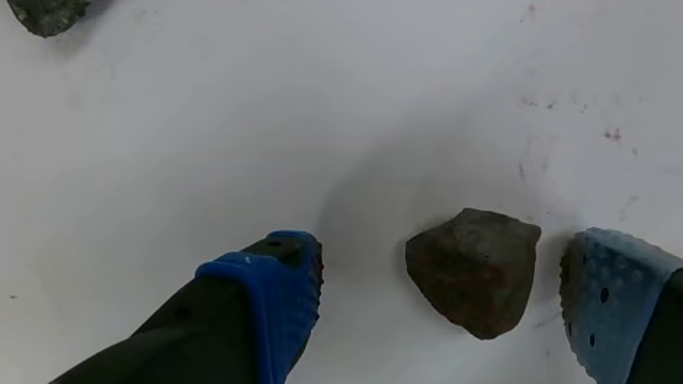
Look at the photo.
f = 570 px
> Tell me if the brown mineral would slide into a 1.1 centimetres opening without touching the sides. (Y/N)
N.
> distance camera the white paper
10.1 centimetres.
